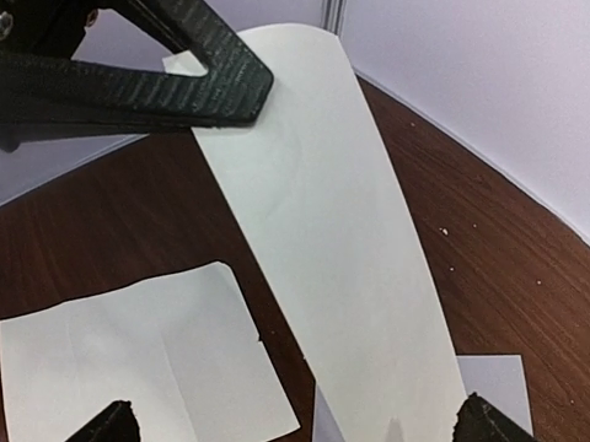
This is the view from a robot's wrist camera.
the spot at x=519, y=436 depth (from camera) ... 2.7 in
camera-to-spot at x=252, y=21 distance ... 24.2 in
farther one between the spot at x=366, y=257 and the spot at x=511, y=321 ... the spot at x=511, y=321
